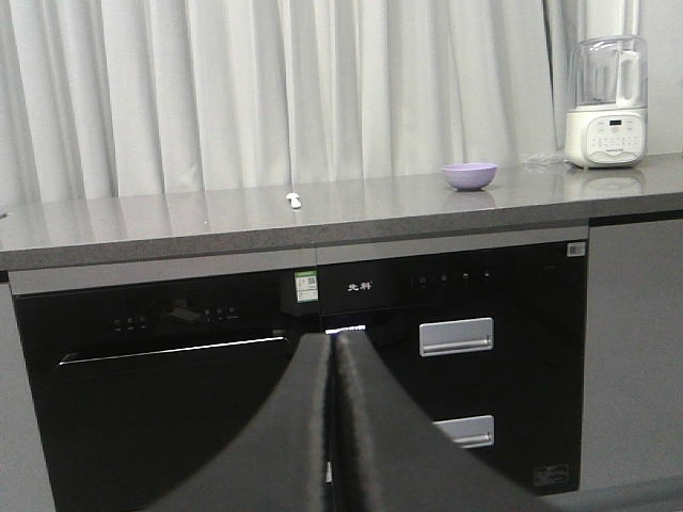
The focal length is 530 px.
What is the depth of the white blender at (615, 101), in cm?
165.3
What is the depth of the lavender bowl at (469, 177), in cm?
122.9
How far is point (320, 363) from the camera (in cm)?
10.2
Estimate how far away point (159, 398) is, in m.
1.086
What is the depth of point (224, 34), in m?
1.583
